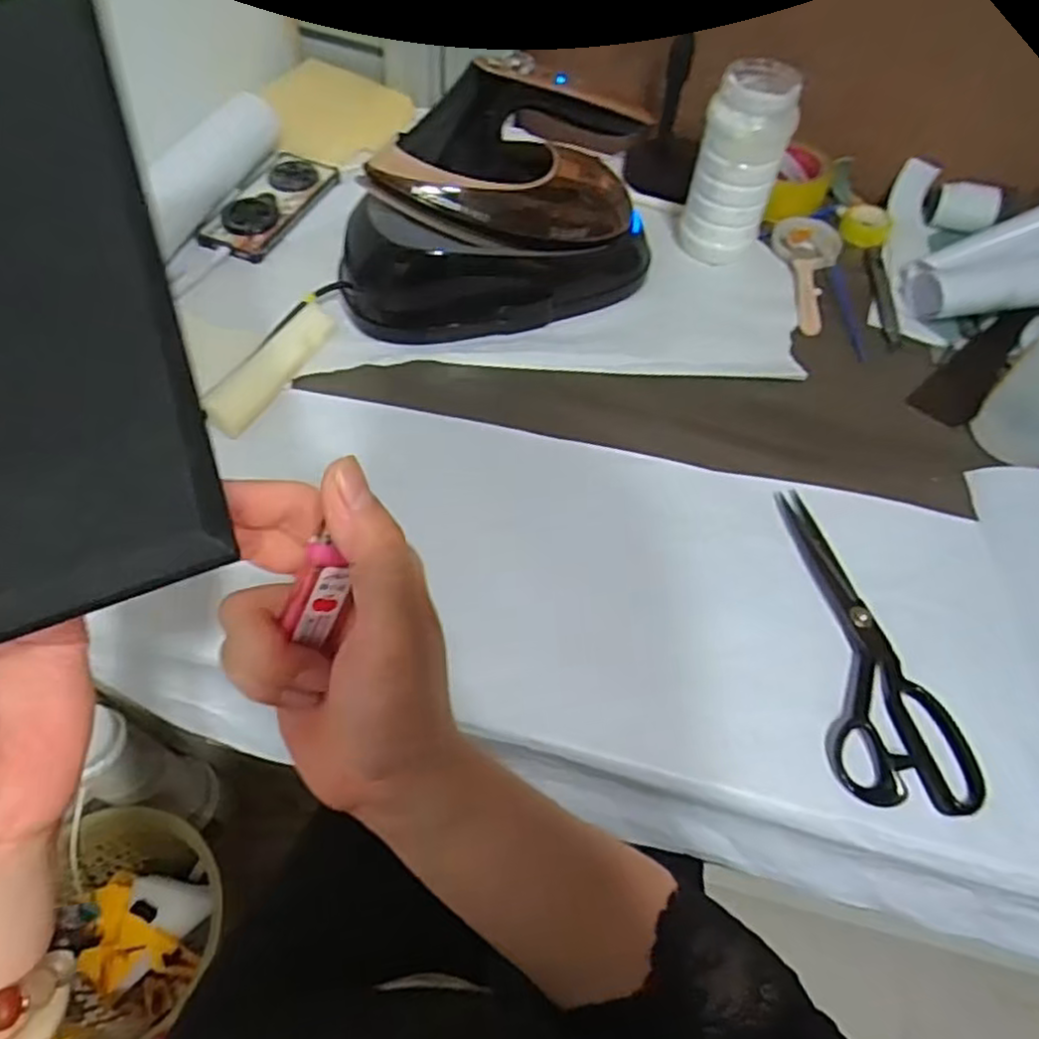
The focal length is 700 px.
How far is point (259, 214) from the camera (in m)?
0.741
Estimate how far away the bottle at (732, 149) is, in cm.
68.5
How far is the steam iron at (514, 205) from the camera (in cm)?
62.4
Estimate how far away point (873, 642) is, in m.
0.501
